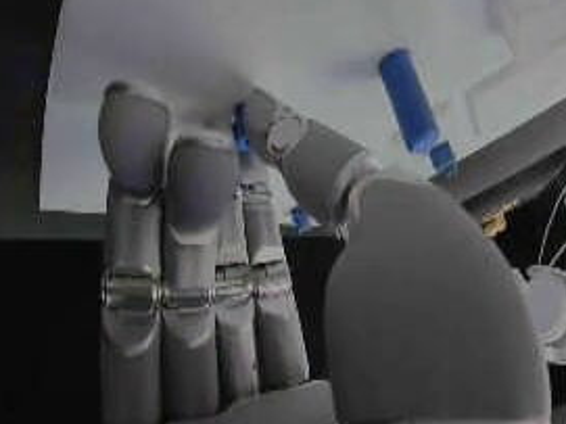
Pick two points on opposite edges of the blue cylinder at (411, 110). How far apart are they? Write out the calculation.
Actual size ≈ 4.1 cm
Opposite edges: (391, 53), (427, 153)
Size in the image = √((427 − 391)² + (153 − 53)²) = 106 px
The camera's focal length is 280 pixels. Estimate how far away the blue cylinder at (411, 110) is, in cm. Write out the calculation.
Distance from the camera = focal length × actual size / size in the image = 280 × 4.1 / 106 = 10.8 cm
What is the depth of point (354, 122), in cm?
18.1
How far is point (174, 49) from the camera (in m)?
0.090
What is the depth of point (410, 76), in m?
0.115
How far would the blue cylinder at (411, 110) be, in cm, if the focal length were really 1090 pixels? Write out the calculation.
Distance from the camera = focal length × actual size / size in the image = 1090 × 4.1 / 106 = 42.2 cm
